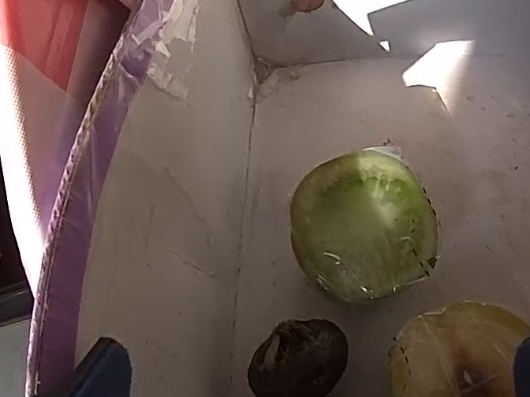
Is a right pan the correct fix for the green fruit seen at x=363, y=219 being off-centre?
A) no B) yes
B

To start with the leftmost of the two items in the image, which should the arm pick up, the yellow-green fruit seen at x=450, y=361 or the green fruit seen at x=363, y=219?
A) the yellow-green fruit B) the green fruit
B

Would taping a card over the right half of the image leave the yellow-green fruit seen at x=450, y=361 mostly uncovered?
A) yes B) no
B

